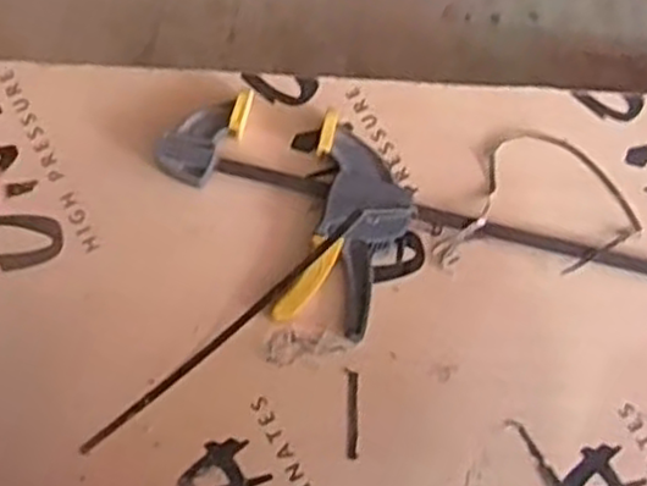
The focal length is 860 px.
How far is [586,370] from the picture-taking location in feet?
2.340

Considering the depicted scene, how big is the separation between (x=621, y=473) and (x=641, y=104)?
32.2cm

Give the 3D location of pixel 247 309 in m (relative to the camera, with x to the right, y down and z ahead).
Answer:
(-0.062, 0.054, 0.695)

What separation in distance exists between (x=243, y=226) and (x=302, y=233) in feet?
0.160

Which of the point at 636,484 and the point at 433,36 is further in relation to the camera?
the point at 433,36

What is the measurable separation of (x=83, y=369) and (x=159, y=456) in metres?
0.090

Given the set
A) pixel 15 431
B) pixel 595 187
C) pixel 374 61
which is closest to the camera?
pixel 15 431

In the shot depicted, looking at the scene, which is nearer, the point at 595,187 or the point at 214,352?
the point at 214,352

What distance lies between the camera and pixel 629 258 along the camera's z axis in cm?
73.3

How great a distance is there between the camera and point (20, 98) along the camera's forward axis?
72.5 cm

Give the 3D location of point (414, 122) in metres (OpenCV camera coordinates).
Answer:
(0.080, -0.106, 0.750)

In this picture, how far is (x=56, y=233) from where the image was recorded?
698 millimetres

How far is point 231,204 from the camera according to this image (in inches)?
27.97

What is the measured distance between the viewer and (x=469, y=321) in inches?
27.89

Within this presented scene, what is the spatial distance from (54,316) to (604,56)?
2.128 ft

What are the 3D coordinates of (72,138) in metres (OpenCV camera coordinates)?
(-0.212, -0.088, 0.721)

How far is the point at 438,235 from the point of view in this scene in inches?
28.28

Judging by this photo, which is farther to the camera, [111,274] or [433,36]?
[433,36]

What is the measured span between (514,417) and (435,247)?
0.150m

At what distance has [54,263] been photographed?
27.30 inches

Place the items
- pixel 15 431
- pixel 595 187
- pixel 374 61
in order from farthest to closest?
pixel 374 61 > pixel 595 187 > pixel 15 431

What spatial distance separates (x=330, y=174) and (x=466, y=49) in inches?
13.03

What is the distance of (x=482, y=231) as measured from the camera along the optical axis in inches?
28.35
